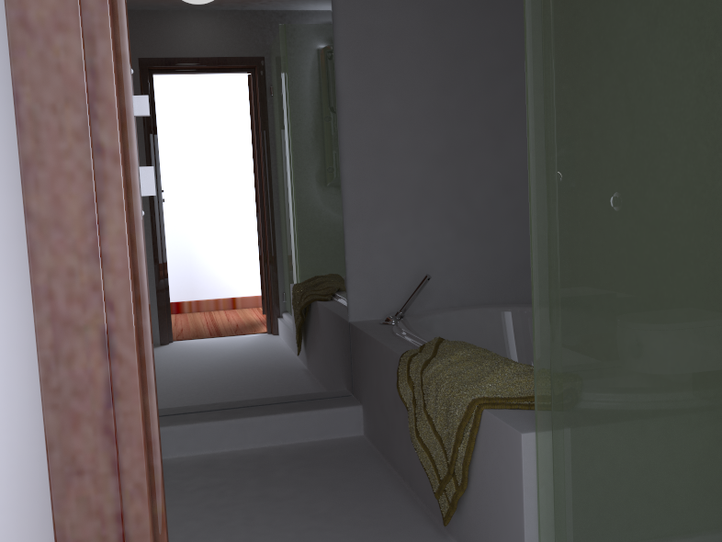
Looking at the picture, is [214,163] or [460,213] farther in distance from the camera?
[460,213]

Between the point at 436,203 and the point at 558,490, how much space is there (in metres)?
1.95

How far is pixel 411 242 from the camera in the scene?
3565 mm

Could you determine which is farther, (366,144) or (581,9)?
(366,144)

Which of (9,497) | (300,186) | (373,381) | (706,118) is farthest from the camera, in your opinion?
(300,186)

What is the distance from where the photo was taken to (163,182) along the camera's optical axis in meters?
3.28

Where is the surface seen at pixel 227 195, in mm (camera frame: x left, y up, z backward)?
(548, 311, -3343)

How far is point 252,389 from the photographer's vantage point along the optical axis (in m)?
3.43

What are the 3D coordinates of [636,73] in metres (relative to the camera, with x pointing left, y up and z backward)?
(-0.47, 0.34, -1.39)

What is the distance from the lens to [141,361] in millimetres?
733

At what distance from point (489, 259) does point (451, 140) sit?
0.56m

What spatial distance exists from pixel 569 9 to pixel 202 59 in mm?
2009

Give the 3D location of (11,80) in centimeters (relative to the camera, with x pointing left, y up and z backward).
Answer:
(30, 16, -71)

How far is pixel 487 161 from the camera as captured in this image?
3616 mm

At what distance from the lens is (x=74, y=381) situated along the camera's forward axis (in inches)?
27.0

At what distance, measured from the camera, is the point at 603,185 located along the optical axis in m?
1.52

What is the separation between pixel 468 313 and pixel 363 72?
1119 millimetres

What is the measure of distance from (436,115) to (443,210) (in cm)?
41

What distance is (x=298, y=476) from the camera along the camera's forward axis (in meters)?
2.93

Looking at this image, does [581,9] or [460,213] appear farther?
[460,213]

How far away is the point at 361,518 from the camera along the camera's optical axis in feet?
8.26

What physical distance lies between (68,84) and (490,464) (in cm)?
159

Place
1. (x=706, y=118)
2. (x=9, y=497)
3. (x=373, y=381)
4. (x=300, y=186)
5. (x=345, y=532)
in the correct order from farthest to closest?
(x=300, y=186) > (x=373, y=381) > (x=345, y=532) > (x=706, y=118) > (x=9, y=497)
